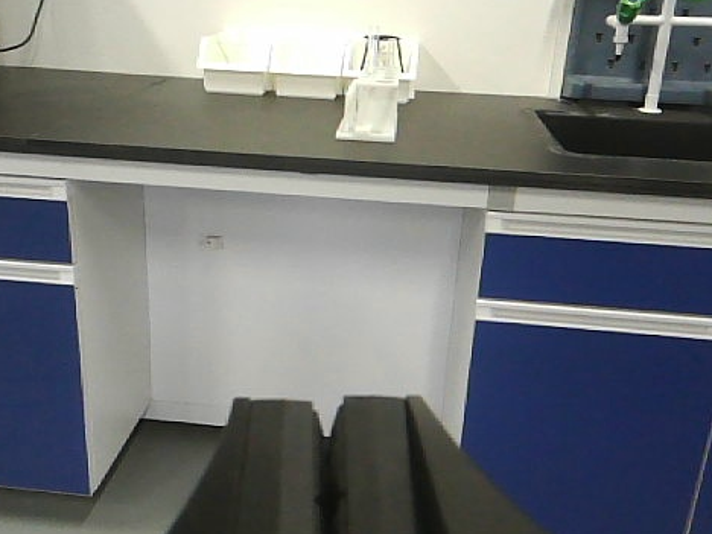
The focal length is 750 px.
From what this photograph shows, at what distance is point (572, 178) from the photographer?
3.592 ft

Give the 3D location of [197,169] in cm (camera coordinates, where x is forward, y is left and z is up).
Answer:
(116.1, 24.8, 15.3)

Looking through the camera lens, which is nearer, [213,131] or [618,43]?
[213,131]

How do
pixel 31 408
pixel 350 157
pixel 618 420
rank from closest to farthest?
pixel 350 157 → pixel 618 420 → pixel 31 408

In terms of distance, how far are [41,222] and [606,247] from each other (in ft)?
2.923

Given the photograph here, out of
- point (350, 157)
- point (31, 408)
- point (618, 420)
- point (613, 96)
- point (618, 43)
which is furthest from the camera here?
point (613, 96)

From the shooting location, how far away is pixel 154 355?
65.99 inches

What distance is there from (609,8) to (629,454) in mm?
965

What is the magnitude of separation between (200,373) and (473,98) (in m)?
0.875

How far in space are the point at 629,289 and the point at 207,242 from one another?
836 millimetres

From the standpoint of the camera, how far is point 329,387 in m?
1.664

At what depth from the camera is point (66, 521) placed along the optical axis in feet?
4.733

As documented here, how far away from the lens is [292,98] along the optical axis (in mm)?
1589

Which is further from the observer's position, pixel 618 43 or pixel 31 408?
pixel 618 43

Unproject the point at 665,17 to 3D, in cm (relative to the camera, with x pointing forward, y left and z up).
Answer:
(153.8, -61.9, 50.2)

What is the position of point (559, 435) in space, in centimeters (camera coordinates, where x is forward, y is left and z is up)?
(125.6, -33.0, -27.6)

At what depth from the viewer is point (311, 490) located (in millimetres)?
89

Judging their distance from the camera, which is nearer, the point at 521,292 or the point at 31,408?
the point at 521,292

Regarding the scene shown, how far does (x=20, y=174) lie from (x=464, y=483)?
4.013 feet

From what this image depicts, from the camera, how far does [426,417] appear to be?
107mm

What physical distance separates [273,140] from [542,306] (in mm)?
500

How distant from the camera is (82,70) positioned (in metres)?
1.844

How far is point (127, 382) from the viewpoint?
5.077 feet
